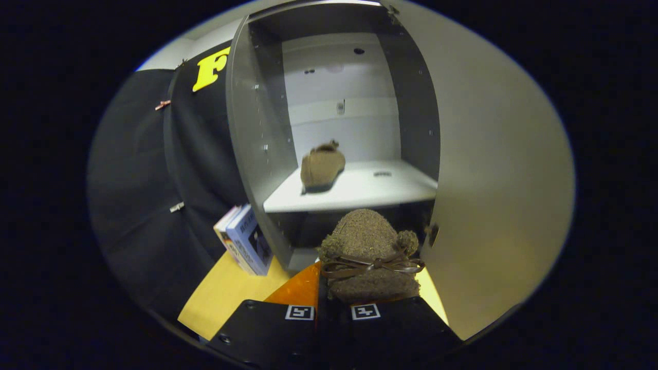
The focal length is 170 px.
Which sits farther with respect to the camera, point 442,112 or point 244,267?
point 244,267

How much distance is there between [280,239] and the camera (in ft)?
1.320

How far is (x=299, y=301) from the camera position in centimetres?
7.8

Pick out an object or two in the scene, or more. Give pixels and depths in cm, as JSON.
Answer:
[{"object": "white shelf", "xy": [380, 190], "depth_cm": 32.6}, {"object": "grey shoe cabinet", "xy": [247, 133], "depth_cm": 28.8}]

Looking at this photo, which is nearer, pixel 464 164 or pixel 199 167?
pixel 464 164

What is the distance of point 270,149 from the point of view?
380 mm

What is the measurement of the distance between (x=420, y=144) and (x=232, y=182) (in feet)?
2.819

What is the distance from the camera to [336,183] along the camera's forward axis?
1.266ft

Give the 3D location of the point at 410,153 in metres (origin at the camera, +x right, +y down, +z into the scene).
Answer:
(0.219, -0.124, 0.430)

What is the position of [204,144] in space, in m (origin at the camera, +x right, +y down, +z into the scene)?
(-0.683, -0.290, 0.670)

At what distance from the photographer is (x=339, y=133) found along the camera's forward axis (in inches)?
19.41

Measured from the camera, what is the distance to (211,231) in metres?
0.840

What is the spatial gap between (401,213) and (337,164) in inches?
13.33

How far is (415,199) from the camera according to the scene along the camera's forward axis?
296mm

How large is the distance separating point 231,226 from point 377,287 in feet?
1.596

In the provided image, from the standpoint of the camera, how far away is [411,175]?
0.376 metres

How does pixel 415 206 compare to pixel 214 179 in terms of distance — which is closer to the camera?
pixel 415 206

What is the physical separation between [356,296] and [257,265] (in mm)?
555
